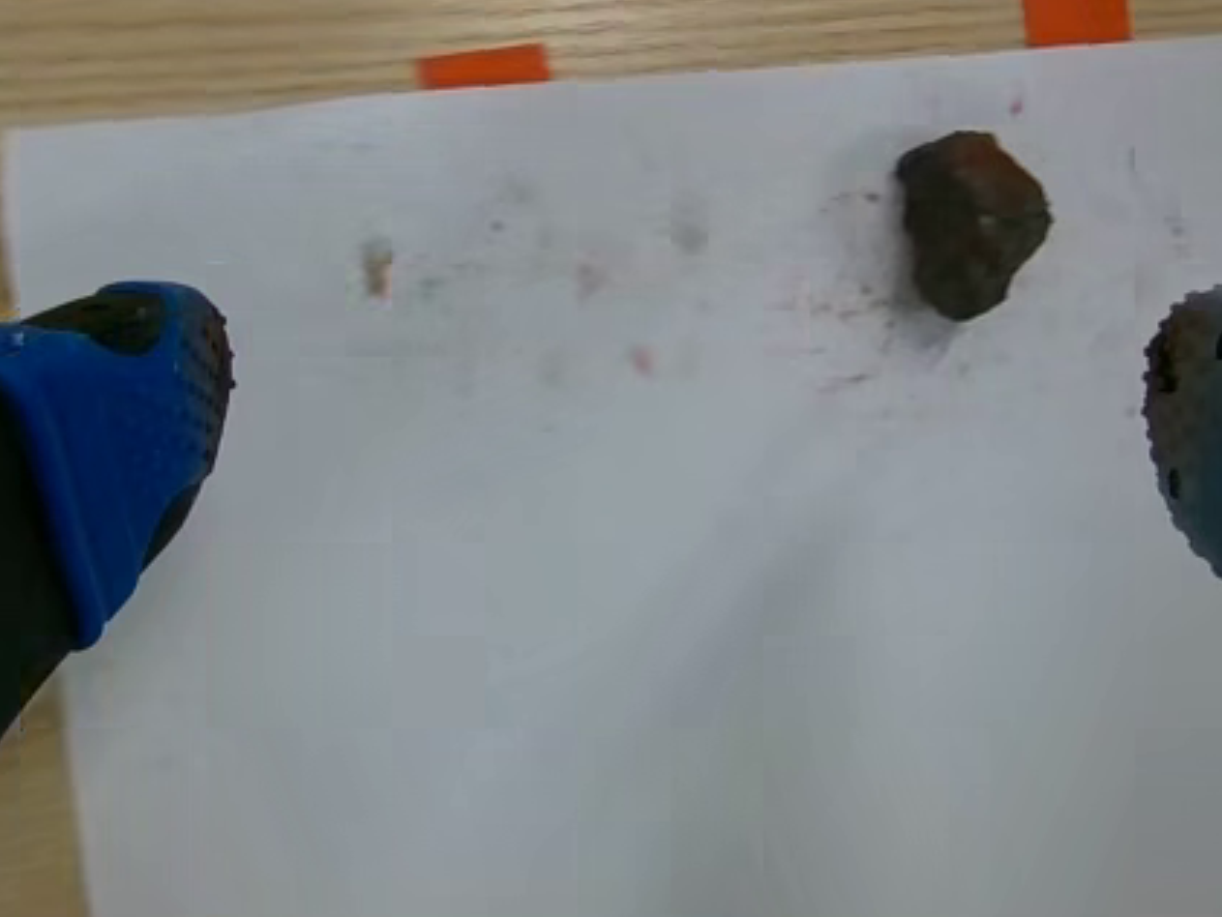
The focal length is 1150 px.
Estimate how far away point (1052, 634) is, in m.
0.191
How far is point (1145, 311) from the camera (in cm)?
19.5
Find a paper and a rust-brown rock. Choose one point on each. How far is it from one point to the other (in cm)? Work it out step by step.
Paper: pixel (651, 616), depth ≈ 17.8 cm
Rust-brown rock: pixel (979, 221), depth ≈ 17.1 cm
Difference in the image plane ≈ 7.8 cm
Depth difference = 17.8 - 17.1 = 0.7 cm
Distance = sqrt(difference in the image plane^2 + depth difference^2) = sqrt(7.8^2 + 0.7^2) = 7.8 cm
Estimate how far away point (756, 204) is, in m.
0.183
